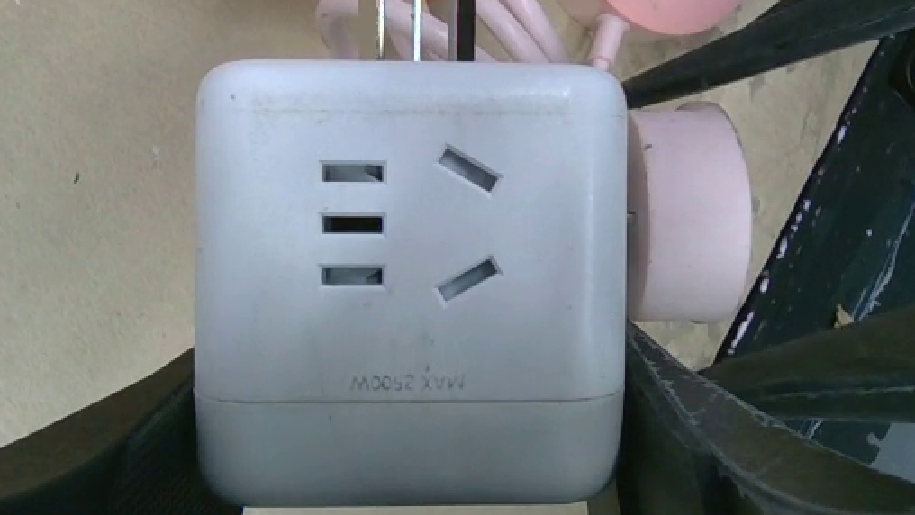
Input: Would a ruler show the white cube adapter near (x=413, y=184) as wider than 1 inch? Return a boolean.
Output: True
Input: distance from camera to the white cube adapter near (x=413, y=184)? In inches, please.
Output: About 3.8 inches
